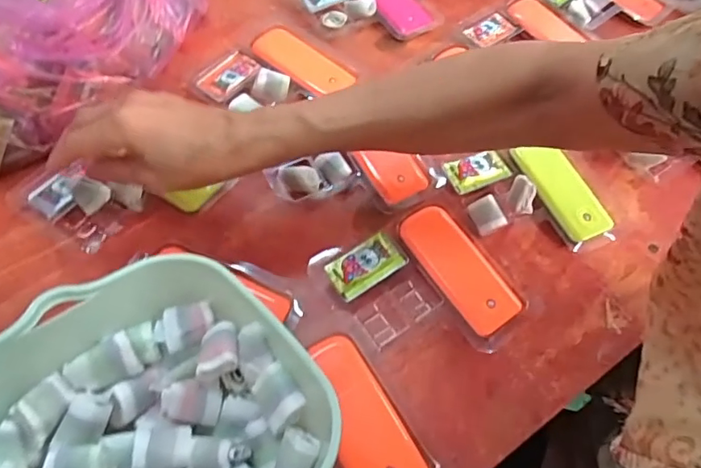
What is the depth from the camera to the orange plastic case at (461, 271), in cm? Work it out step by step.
Edge pixels: (412, 212), (506, 325)
Actual span across the view ≈ 11.2 cm
Span in pixels = √((506 − 412)² + (325 − 212)²) = 147 px
Focal length ≈ 530 px
Distance = focal length × actual span ÷ span in pixels = 530 × 11.2 ÷ 147 = 40.4 cm
